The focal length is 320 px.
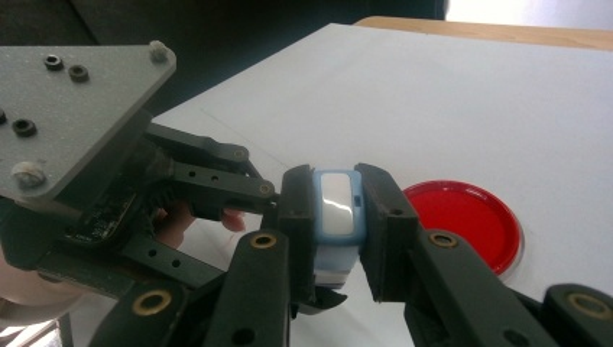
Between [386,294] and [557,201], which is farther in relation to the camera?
[557,201]

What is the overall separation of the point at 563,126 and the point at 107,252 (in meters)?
0.31

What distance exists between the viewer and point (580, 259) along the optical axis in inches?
6.65

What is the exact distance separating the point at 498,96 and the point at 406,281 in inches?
11.21

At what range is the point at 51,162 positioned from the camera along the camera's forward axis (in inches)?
3.03

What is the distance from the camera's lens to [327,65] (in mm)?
434

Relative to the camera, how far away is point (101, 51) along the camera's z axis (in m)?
0.09

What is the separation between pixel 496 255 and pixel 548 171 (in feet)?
0.30

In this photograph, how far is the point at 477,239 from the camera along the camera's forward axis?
0.18m

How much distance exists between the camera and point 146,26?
89.0 centimetres

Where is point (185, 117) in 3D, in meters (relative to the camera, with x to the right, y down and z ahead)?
(-0.160, -0.074, 0.419)

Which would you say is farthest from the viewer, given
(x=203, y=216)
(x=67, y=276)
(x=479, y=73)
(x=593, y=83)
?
(x=479, y=73)

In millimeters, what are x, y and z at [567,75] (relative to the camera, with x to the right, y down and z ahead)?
(243, -90, 290)

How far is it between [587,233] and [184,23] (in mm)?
1034

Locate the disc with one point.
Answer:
(461, 217)

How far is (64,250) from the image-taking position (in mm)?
111

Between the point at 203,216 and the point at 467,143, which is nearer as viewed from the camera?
the point at 203,216

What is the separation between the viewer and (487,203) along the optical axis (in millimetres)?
193
